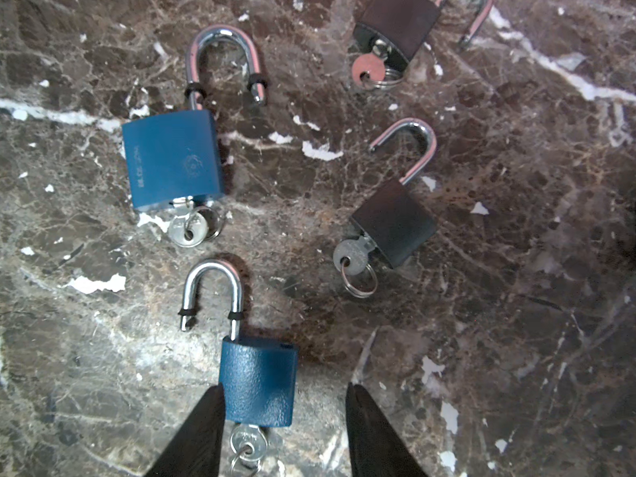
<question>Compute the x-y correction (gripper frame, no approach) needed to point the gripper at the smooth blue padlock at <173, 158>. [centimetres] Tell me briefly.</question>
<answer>Move 5.0 cm to the left and 6.6 cm up.</answer>
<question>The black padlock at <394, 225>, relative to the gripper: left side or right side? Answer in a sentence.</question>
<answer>Relative to the gripper, the black padlock at <394, 225> is on the right.</answer>
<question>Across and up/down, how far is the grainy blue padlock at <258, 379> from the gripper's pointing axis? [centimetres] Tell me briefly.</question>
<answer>Shift 1.0 cm to the left and 2.1 cm down.</answer>
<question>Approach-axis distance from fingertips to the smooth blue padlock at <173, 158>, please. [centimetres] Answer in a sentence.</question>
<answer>Only counting the approach direction, the smooth blue padlock at <173, 158> is forward of the fingertip plane by 6.9 cm.</answer>
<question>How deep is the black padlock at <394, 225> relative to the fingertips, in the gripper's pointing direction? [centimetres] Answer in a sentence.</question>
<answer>Only counting the approach direction, the black padlock at <394, 225> is forward of the fingertip plane by 5.4 cm.</answer>
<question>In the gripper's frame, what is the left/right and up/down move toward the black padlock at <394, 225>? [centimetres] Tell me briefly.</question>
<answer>Move 5.4 cm to the right and 4.0 cm up.</answer>
